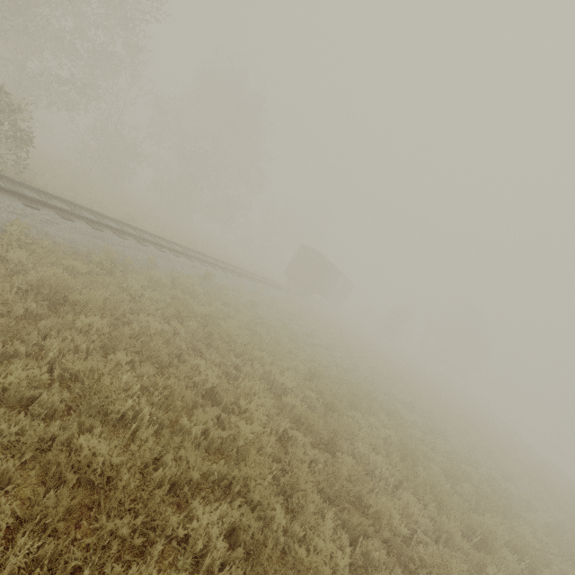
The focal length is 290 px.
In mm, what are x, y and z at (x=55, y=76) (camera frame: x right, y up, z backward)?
(-13531, 12275, -16750)

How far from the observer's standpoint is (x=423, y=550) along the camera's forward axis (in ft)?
17.6

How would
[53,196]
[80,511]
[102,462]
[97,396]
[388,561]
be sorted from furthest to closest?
1. [53,196]
2. [388,561]
3. [97,396]
4. [102,462]
5. [80,511]

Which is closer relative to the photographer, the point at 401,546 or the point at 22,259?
the point at 401,546

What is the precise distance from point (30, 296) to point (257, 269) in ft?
92.6

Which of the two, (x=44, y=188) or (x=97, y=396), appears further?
(x=44, y=188)

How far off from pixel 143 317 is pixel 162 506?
4.31 metres

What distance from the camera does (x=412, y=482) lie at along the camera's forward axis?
7168mm

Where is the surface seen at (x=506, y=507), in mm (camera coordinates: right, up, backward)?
(6831, -6859, -8977)

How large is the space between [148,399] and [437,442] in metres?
11.1

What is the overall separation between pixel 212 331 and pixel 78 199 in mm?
10862

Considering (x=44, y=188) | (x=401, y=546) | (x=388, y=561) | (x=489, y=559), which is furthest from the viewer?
(x=44, y=188)

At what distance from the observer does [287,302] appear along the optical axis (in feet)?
78.4

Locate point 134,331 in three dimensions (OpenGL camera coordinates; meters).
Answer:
(-3.37, -0.98, -6.32)

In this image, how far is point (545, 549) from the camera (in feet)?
26.2

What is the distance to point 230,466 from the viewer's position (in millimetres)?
4391

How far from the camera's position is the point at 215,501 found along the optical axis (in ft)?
13.5

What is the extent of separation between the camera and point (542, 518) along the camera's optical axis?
10055mm

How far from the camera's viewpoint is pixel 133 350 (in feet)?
18.7

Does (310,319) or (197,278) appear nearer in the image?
(197,278)

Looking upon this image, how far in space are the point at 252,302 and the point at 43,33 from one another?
19.7 m
